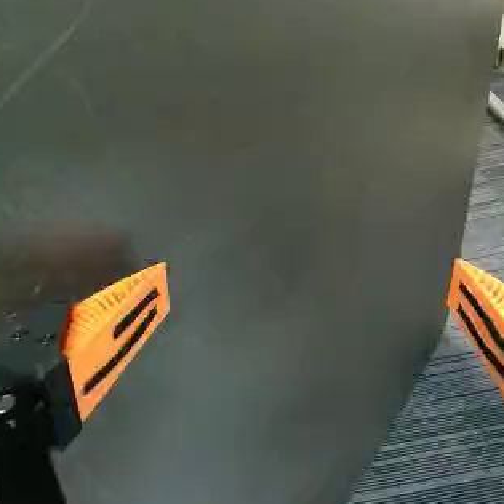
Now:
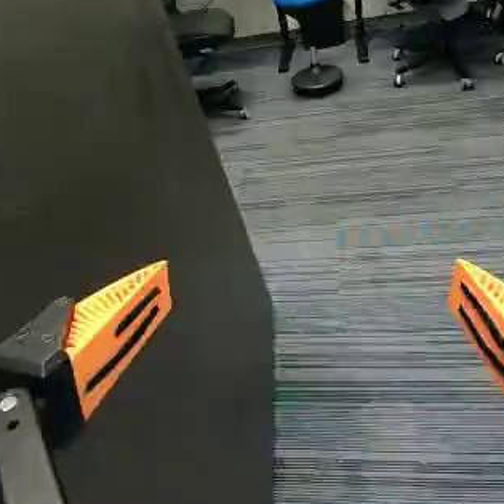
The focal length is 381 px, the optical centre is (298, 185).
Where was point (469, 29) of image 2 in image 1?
hidden
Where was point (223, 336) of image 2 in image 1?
hidden
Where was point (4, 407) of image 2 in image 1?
on the gripper
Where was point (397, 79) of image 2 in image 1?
hidden
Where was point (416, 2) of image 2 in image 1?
out of view
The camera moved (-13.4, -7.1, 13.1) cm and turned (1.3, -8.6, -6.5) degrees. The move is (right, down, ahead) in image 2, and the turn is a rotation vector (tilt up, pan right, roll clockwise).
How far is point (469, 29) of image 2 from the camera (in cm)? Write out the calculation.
Match in image 1: hidden, so can't triangulate
Depth ≈ 263.6 cm
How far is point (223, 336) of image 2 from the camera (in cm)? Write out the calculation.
Match in image 1: hidden, so can't triangulate
Depth ≈ 63.8 cm
